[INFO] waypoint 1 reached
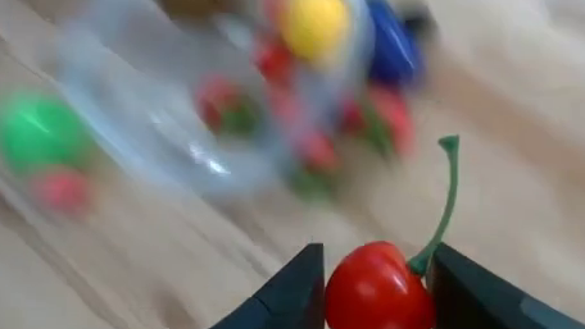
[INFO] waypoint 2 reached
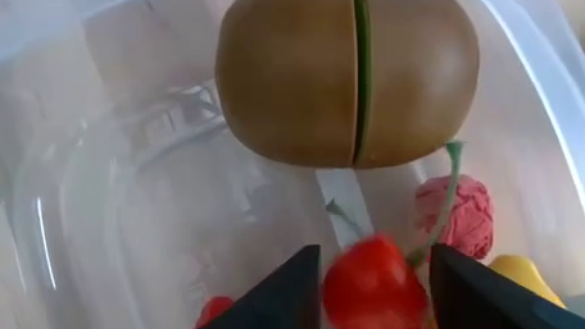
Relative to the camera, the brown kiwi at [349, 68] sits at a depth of 0.094 m.
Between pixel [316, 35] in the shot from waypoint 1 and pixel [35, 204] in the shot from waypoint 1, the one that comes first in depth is pixel [316, 35] in the shot from waypoint 1.
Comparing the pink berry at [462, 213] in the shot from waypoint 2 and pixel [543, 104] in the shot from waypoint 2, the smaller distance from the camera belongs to the pink berry at [462, 213] in the shot from waypoint 2.
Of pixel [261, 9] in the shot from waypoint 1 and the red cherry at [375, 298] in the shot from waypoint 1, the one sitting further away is pixel [261, 9] in the shot from waypoint 1.
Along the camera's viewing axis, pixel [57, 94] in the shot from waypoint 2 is 0.146 m out.
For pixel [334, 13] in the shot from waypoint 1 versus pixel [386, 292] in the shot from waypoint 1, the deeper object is pixel [334, 13] in the shot from waypoint 1.
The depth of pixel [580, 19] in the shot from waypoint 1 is 0.243 m.
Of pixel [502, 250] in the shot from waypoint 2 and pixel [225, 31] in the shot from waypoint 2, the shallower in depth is pixel [225, 31] in the shot from waypoint 2.
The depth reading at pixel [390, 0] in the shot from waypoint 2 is 0.095 m.
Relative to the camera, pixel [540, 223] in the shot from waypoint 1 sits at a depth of 0.215 m.
